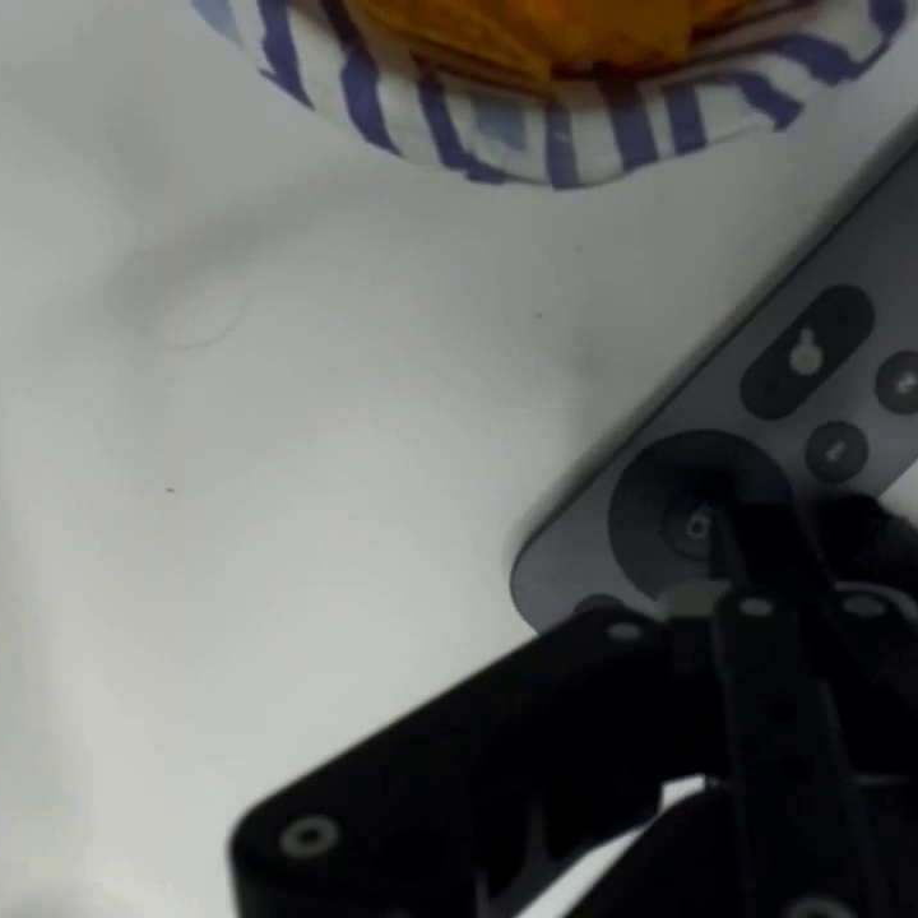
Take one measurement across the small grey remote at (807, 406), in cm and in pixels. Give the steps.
Actual size: about 4.8 cm
Edges: (732, 332), (889, 486)
Size in pixels = sqrt((889 - 732)^2 + (486 - 332)^2) = 220 px
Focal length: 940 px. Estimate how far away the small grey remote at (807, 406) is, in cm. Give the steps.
Distance = focal length * actual size / size in pixels = 940 * 4.8 / 220 = 20.5 cm
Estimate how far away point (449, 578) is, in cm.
20.6
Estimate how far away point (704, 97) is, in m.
0.15
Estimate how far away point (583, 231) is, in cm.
19.1
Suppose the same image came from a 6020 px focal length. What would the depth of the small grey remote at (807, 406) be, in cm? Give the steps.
Distance = focal length * actual size / size in pixels = 6020 * 4.8 / 220 = 131.3 cm
